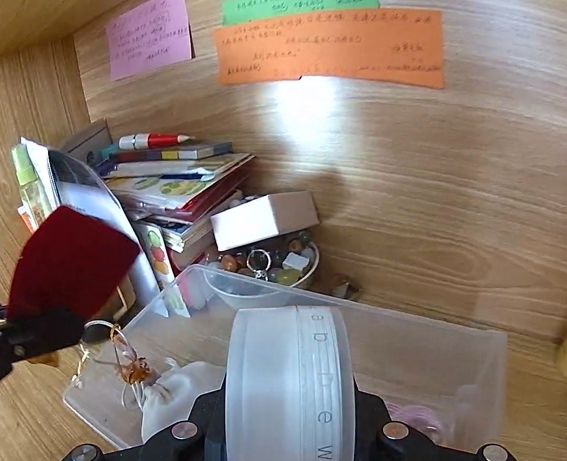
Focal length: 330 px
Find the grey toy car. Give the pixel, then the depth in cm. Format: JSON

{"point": null, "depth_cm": null}

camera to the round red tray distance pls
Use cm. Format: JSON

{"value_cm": null}

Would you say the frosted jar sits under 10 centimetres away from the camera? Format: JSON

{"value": true}

